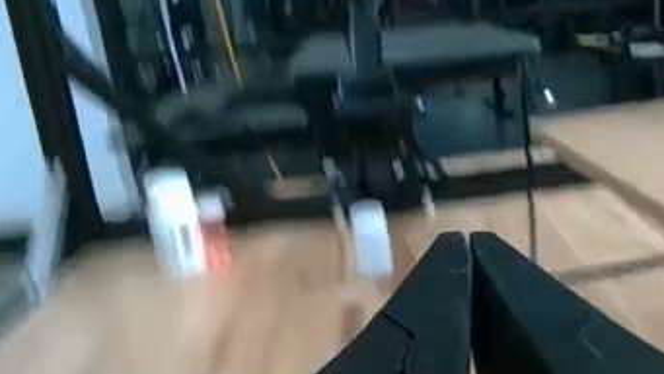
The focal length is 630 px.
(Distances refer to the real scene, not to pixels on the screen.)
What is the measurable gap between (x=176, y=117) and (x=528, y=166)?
65.9 centimetres

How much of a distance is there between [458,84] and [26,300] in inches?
30.55

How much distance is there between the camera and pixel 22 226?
0.863 m

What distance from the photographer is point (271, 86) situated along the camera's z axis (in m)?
1.326

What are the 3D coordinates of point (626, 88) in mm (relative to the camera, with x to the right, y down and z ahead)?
(1312, -436, 2629)

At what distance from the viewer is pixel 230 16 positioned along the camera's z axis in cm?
366.8

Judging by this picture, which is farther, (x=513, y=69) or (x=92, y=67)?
(x=513, y=69)

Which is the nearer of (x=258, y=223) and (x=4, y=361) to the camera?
(x=4, y=361)

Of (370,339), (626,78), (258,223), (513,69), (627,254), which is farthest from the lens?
(626,78)

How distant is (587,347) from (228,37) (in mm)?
3798

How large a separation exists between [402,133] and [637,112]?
0.331 meters

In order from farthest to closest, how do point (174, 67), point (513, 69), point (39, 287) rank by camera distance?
point (174, 67), point (513, 69), point (39, 287)

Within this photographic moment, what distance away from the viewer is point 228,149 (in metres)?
1.174

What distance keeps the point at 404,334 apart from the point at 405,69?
3.647ft

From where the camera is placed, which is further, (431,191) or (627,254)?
(431,191)

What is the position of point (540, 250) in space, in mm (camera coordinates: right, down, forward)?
(206, 62, 600)

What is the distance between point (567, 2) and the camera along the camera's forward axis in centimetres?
340.1

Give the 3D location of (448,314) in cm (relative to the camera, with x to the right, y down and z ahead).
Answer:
(1.4, 1.5, 7.2)

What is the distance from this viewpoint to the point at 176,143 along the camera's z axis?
0.781 meters

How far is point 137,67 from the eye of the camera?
3.815 metres

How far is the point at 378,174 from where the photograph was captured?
767 millimetres

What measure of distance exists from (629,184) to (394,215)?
17.35 inches

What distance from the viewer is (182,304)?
2.030ft
